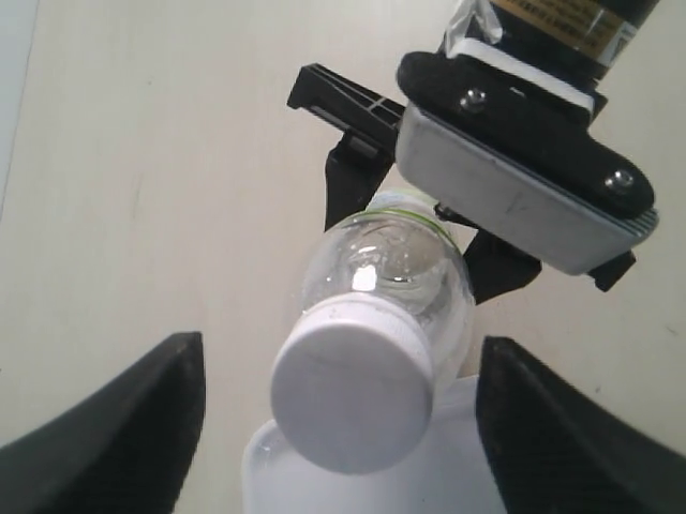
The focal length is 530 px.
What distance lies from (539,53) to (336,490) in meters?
0.260

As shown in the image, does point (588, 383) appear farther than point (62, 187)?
No

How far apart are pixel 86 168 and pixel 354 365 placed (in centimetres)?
40.8

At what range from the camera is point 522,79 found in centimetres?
16.6

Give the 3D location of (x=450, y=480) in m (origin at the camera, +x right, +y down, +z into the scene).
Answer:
(0.062, 0.139, 0.300)

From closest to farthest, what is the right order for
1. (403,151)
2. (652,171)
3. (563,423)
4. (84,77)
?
(563,423)
(403,151)
(652,171)
(84,77)

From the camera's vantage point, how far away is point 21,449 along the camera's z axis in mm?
71

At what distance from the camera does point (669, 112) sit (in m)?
0.337

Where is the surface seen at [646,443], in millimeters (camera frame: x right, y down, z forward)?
(44, 30, 77)

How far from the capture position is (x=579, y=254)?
0.157 meters

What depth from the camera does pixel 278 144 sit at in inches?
16.14

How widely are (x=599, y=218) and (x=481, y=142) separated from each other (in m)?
0.039

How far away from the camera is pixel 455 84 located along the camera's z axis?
152 millimetres

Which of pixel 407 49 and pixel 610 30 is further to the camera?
pixel 407 49

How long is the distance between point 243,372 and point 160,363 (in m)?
0.268

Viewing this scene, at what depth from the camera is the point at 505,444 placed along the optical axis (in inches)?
4.07

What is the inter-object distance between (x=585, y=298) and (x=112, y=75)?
1.417 feet

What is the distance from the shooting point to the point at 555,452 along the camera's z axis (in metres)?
0.083

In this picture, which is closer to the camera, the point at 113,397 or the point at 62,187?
the point at 113,397

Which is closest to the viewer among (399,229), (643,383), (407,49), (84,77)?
(399,229)

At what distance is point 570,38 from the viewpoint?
7.32 inches

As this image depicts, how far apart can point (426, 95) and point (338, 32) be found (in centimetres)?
31.1

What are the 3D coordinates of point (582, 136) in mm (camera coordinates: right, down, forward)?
(71, -28, 156)
